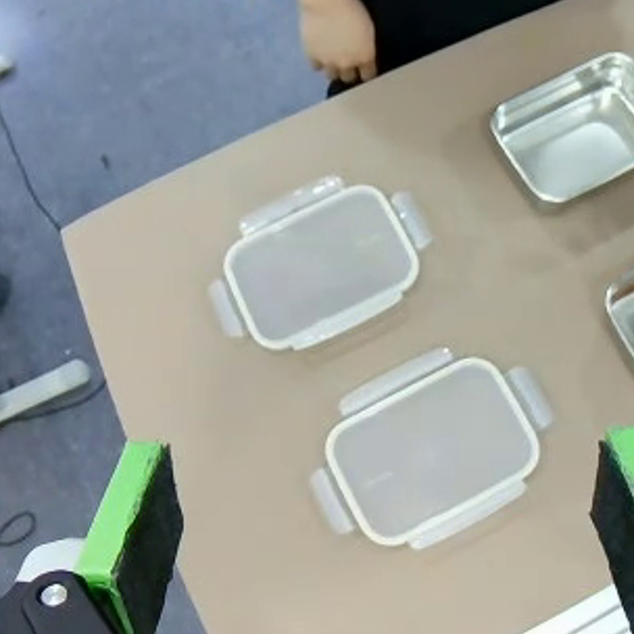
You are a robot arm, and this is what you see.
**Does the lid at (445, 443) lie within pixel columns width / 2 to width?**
yes

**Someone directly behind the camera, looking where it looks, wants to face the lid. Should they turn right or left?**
right

